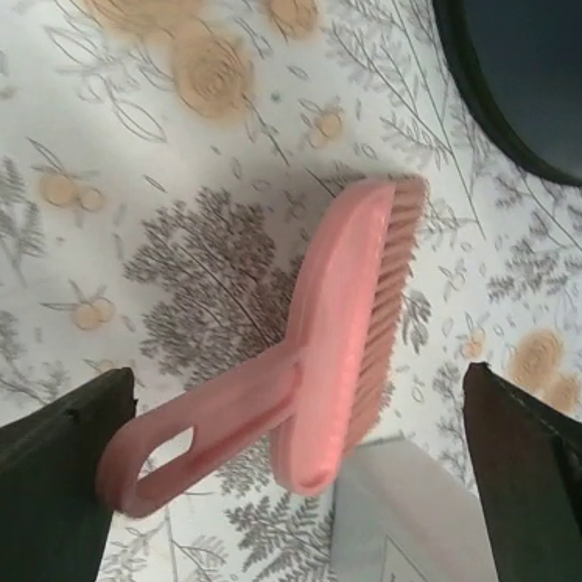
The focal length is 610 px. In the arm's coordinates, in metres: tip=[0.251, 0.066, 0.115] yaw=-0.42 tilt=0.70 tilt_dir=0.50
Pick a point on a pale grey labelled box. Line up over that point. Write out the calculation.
Pale grey labelled box: at (434, 581)
Where the gripper would land: (180, 273)
Offset right in the image ≈ 0.071 m
Offset up in the image ≈ -0.115 m
Image right, in the arm's axes = (cos(yaw), sin(yaw)) = (cos(-0.42), sin(-0.42)) = (0.913, -0.408)
Image up, in the arm's axes = (-sin(yaw), cos(yaw)) = (0.408, 0.913)
Move = offset right × image right + offset up × image up = 0.071 × (0.913, -0.408) + (-0.115) × (0.408, 0.913) = (0.018, -0.134) m
Target = tip + move = (0.251, 0.066) + (0.018, -0.134) = (0.269, -0.068) m
Length of the move = √(0.018² + (-0.134)²) = 0.135 m
Lined up before the move (within 0.02 m)? 0.135 ≥ 0.02, so no
